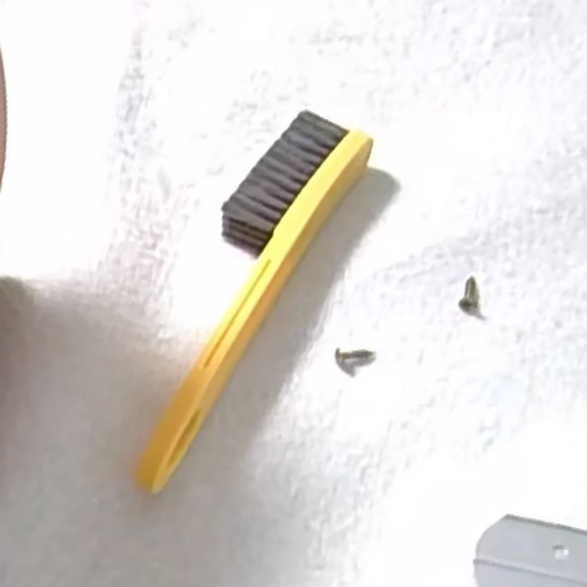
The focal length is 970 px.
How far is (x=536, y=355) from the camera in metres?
0.371

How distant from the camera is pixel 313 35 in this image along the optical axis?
0.445 metres

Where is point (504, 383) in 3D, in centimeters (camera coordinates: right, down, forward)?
(7.6, 3.3, 36.2)

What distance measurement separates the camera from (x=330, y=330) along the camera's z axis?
0.361 meters

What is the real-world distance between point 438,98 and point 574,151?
0.061 m

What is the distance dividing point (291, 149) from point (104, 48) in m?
0.095

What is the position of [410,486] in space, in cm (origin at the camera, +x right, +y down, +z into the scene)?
(3.9, 6.6, 33.1)

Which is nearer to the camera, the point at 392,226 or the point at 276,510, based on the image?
the point at 276,510

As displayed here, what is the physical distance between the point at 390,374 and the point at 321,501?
5.8cm

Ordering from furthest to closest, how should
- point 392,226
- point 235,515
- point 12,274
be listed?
point 392,226
point 12,274
point 235,515

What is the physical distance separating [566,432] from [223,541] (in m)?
0.129

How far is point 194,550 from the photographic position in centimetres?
30.0

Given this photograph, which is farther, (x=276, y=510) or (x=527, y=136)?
(x=527, y=136)

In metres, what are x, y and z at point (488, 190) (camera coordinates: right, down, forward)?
(0.077, -0.041, 0.410)

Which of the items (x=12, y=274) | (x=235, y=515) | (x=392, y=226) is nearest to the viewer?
(x=235, y=515)

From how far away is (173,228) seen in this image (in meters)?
0.376

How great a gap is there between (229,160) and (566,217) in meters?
0.137

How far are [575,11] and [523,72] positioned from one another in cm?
5.0

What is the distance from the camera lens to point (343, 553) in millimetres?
312

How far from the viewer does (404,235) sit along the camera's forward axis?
1.285ft

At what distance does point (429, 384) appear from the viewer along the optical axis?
0.356 metres

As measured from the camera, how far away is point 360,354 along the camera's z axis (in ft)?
1.171
